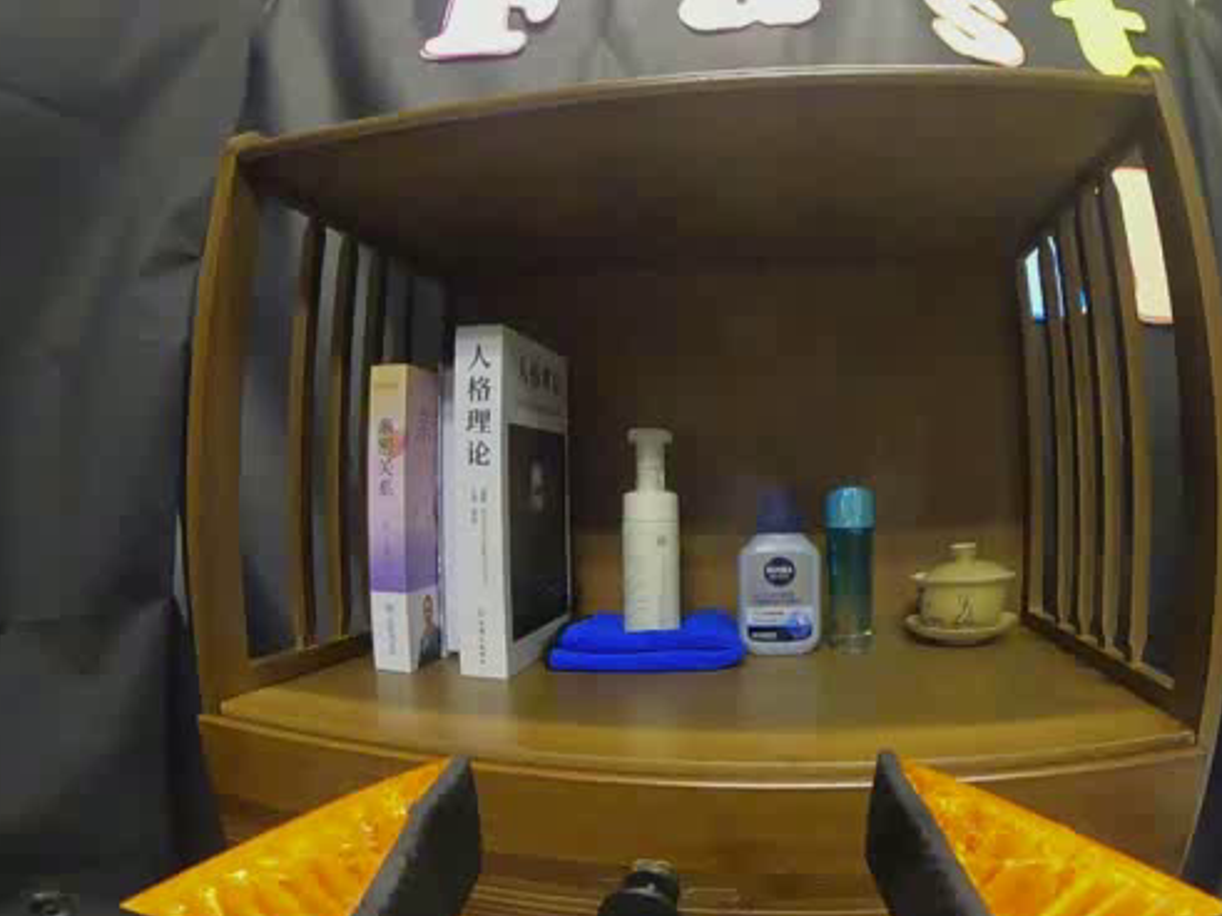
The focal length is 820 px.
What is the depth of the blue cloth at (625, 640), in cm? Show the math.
Real size: about 12.9 cm
Edges: (558, 640), (742, 640)
Size in the image = 742 - 558 = 184 px
Distance from the camera = focal length * real size / size in the image = 820 * 12.9 / 184 = 57.5 cm
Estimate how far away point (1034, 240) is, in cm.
63.1
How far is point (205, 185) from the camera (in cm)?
101.2
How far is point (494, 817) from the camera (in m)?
0.359
